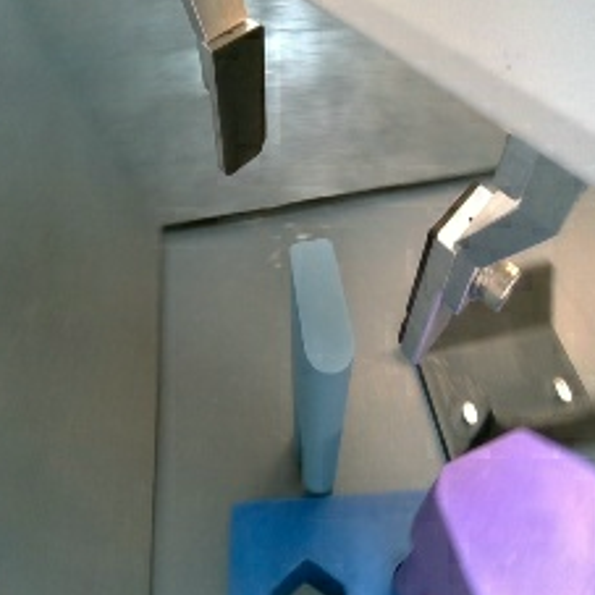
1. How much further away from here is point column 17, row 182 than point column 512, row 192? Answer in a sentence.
Point column 17, row 182 is 191mm farther back.
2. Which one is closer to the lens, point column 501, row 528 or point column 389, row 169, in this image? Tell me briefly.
Point column 501, row 528.
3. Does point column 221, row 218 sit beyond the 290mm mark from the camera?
yes
